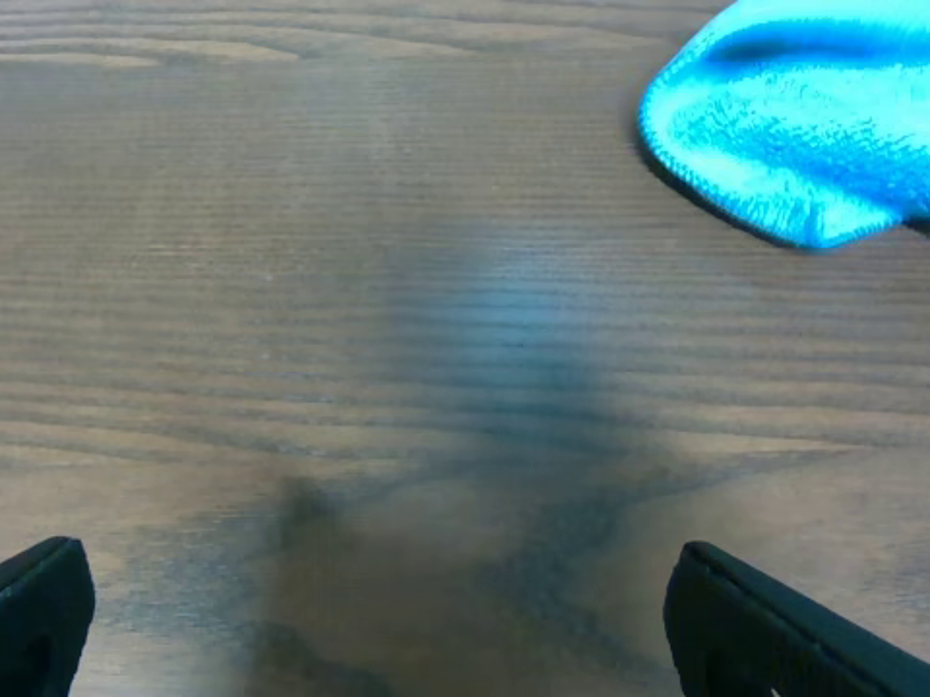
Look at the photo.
| TCP correction for the blue terry cloth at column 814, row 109 | 15.4 centimetres right / 5.2 centimetres up |
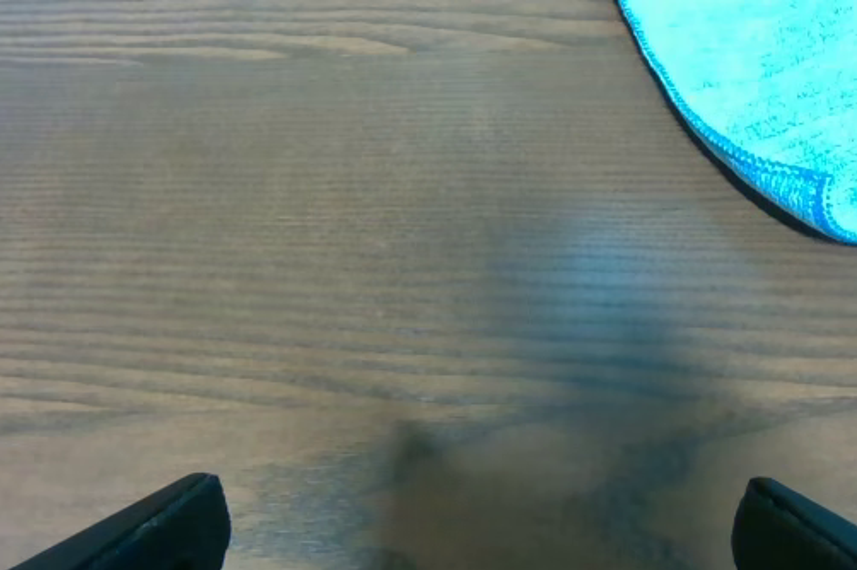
| TCP correction for the blue terry cloth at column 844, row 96 | 15.5 centimetres right / 5.1 centimetres up |
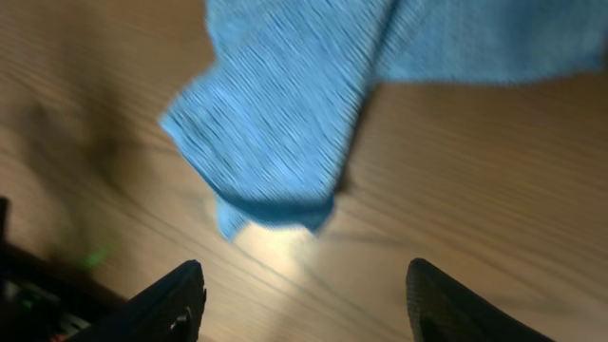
| TCP correction for the blue terry cloth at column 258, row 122 | 2.9 centimetres left / 1.5 centimetres up |
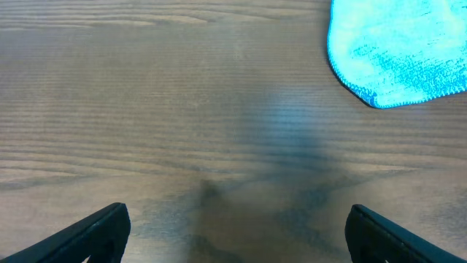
| TCP correction for the blue terry cloth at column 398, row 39 | 16.3 centimetres right / 5.2 centimetres up |
